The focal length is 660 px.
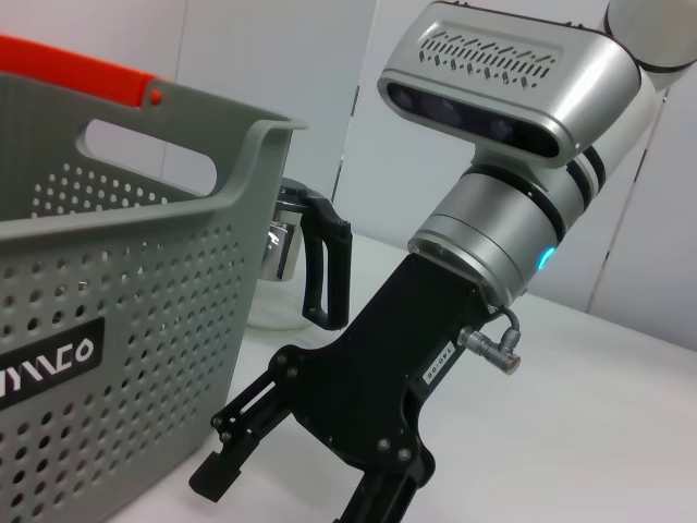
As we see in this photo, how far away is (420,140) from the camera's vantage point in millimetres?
922

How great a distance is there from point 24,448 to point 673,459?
0.48m

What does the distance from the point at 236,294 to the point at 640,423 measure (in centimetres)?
40.4

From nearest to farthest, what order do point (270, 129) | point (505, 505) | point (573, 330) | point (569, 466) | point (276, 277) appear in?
point (270, 129) → point (505, 505) → point (569, 466) → point (276, 277) → point (573, 330)

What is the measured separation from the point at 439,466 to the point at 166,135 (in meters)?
0.28

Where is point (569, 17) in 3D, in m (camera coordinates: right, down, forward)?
(0.281, -0.306, 0.827)

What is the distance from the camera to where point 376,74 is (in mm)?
929

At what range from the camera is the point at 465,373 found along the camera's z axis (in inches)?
23.03

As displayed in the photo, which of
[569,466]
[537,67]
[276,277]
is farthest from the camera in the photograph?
[276,277]

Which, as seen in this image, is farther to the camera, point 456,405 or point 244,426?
point 456,405

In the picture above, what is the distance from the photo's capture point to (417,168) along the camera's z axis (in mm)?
931

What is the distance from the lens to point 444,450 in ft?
1.49

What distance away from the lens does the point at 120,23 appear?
54.2cm

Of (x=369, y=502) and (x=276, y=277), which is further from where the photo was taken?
(x=276, y=277)

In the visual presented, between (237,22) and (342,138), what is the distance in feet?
1.02

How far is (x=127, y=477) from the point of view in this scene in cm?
31.2

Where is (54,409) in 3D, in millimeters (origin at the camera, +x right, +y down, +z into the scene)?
(-107, 54, 250)

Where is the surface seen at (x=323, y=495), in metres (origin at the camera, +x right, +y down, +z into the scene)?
(-0.010, 0.128, 0.372)

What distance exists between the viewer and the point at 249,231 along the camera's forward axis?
0.34 m

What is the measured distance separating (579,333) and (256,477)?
1.688 feet

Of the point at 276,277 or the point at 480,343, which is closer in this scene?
the point at 480,343

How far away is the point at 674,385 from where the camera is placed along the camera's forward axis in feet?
2.26

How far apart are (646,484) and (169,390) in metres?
0.35
